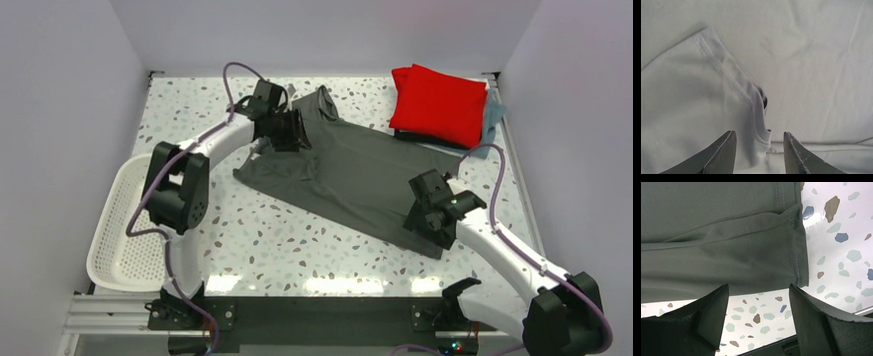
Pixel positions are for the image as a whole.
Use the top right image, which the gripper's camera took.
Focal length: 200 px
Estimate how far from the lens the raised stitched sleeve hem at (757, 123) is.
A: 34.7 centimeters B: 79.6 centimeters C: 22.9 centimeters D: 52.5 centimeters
C
